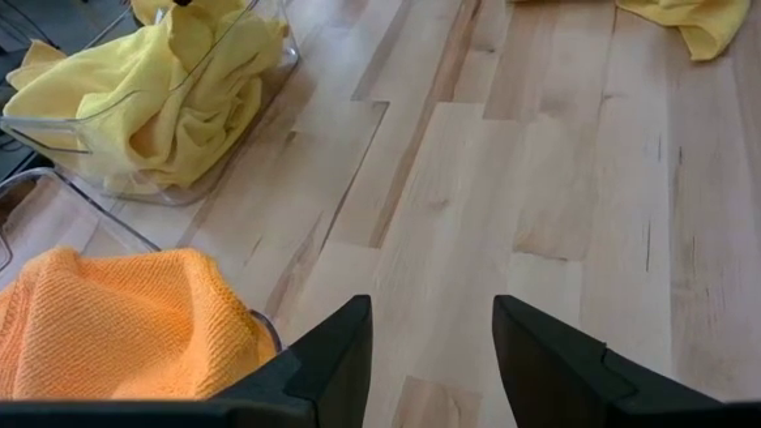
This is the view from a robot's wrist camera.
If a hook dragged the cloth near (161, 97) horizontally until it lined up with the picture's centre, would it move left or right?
right

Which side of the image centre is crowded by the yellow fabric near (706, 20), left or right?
right

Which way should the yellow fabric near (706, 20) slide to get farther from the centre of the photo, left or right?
right

